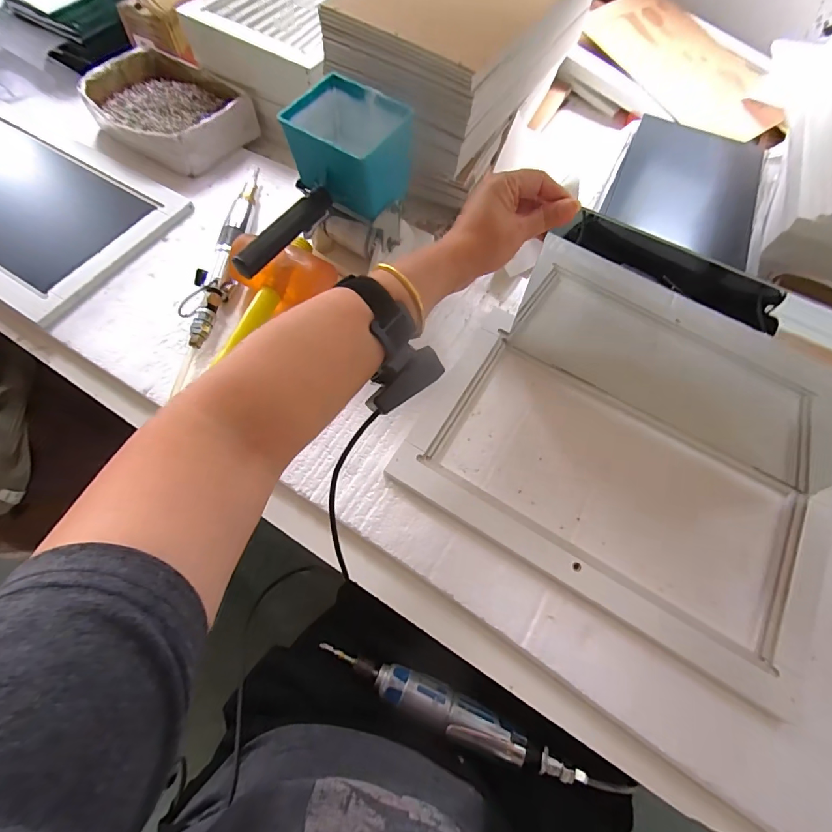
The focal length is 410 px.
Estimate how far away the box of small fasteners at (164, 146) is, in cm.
63.4
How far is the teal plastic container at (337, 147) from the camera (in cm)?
44.3
